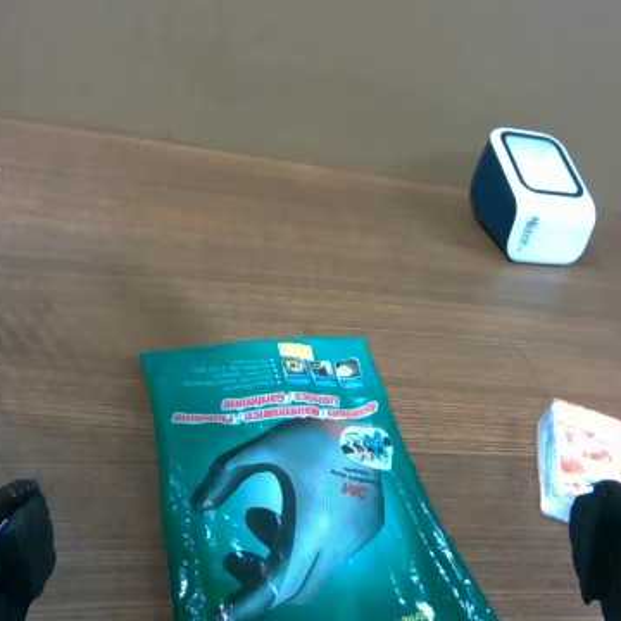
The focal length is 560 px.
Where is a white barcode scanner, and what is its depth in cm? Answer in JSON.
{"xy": [532, 199], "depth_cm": 50.6}
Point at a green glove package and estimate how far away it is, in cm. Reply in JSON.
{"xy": [306, 537], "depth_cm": 24.4}
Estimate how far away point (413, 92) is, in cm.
57.7
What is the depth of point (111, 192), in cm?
48.2
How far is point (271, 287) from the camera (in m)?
0.42
